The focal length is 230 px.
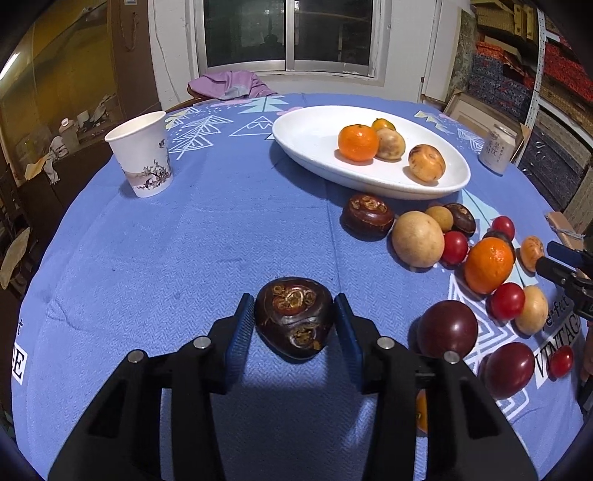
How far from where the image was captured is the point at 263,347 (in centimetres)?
12.0

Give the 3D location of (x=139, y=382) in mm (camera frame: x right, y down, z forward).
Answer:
(-49, 44, 50)

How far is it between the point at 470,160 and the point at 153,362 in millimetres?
505

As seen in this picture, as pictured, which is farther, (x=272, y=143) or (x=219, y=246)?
(x=272, y=143)

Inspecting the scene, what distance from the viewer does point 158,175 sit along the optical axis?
0.209 meters

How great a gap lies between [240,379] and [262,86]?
1097 mm

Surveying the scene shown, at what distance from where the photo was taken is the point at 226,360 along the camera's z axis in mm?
69

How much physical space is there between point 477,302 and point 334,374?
130mm

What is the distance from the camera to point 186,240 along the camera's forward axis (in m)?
0.173

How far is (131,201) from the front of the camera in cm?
20.9

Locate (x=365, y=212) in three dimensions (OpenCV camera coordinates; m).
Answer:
(0.056, -0.024, 0.168)

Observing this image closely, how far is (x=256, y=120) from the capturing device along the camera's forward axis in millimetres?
359

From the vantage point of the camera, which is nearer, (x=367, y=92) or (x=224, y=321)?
(x=224, y=321)

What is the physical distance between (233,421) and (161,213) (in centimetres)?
19.0

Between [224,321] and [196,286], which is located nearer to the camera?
[224,321]

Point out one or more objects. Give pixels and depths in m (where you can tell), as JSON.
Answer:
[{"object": "dark brown water chestnut", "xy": [292, 325]}, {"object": "white oval plate", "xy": [296, 148]}, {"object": "mandarin", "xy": [357, 142], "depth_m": 0.220}, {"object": "paper cup", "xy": [142, 155], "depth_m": 0.181}]

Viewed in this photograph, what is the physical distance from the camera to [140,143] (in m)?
0.170

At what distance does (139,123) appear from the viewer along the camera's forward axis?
19.7 cm
